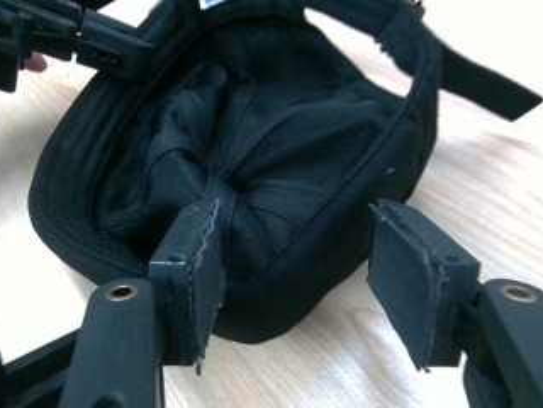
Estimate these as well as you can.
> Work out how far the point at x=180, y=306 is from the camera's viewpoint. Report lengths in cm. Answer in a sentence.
The z-distance from the camera to the point at x=180, y=306 is 7.0 centimeters.
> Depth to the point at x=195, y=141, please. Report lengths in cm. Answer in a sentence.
Measured from the camera, the point at x=195, y=141 is 19.1 centimeters away.
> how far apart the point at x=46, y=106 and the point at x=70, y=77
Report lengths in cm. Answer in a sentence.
Measured point to point, the point at x=46, y=106 and the point at x=70, y=77 are 3.9 centimeters apart.
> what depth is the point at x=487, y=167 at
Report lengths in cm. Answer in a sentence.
Relative to the camera, the point at x=487, y=167 sits at a depth of 17.7 centimeters.
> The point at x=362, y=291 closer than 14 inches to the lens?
Yes.
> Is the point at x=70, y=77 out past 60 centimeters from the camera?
No.
